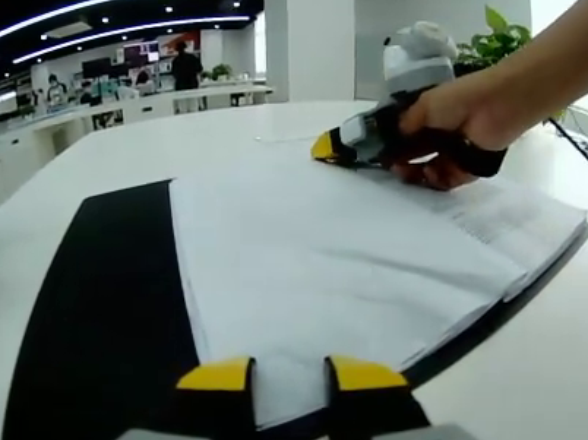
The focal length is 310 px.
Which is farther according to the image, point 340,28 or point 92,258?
point 340,28

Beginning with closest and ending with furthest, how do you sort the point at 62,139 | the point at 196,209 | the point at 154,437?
the point at 154,437
the point at 196,209
the point at 62,139

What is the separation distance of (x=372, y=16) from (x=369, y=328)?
4070 mm

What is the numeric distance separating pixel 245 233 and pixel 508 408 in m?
0.197

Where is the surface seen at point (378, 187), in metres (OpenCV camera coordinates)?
(0.078, -0.030, 0.278)

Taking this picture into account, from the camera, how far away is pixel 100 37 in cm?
475.8

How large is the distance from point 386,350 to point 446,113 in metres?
0.194

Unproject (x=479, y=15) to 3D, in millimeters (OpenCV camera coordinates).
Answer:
(1650, -1816, 1910)

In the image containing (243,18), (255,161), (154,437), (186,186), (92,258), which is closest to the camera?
(154,437)

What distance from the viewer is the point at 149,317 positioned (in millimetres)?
147

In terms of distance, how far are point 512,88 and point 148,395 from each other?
0.286 meters

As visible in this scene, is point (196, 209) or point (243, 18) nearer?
point (196, 209)

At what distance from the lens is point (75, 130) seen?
8.340ft

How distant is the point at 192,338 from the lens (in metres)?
0.135

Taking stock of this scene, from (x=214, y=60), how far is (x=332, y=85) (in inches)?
168.11

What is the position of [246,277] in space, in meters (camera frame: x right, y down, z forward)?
(-0.028, 0.033, 0.175)

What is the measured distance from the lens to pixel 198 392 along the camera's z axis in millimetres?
80

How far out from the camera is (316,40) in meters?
2.544

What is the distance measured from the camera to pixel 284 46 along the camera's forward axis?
251.6 centimetres

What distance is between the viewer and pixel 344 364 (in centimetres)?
10.3

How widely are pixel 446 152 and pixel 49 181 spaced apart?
0.557m

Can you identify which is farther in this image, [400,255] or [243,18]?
[243,18]

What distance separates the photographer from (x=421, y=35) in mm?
226
